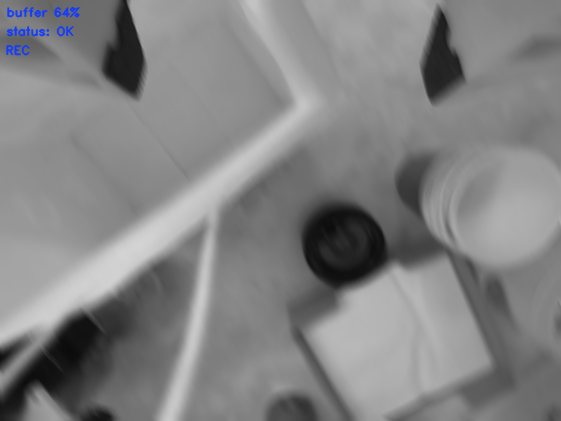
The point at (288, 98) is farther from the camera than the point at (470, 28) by 291 mm.
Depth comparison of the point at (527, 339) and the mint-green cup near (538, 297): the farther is the point at (527, 339).
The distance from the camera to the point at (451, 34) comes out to 82 mm.
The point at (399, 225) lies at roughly 414 mm from the camera.
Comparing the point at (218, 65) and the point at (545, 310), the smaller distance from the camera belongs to the point at (545, 310).
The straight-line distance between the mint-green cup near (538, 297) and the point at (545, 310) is 12 mm.
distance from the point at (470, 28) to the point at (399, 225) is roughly 359 mm
